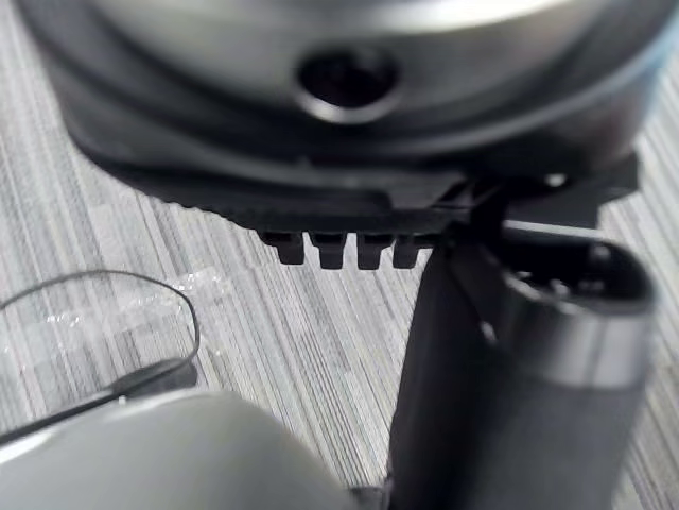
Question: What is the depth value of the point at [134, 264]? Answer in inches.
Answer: 21.6 in.

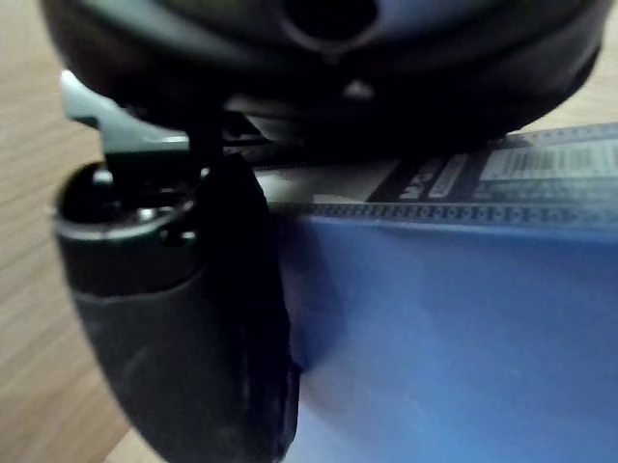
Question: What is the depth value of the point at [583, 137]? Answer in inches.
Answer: 2.7 in.

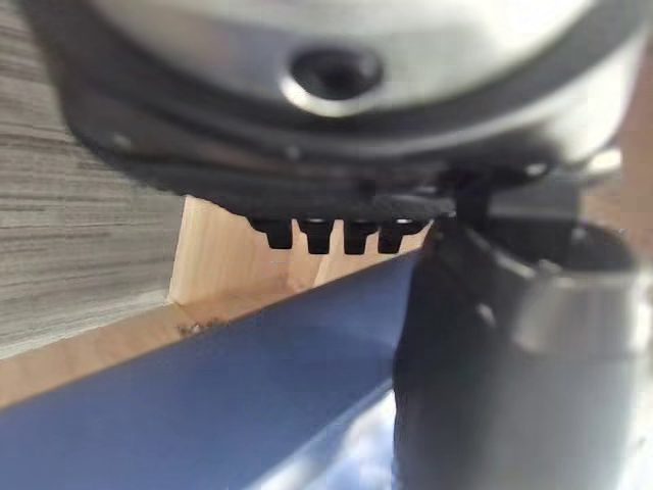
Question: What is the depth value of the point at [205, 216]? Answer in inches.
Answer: 27.8 in.

